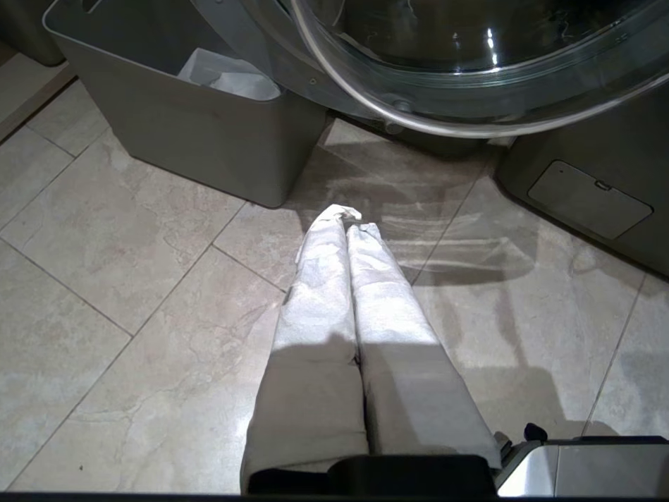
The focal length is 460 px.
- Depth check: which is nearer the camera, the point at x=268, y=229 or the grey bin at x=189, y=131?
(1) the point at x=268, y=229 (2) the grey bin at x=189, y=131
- 2
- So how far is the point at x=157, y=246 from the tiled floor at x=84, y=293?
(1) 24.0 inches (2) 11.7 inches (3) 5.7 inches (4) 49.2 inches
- 3
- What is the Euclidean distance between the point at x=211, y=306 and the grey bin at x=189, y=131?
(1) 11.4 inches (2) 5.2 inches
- 1
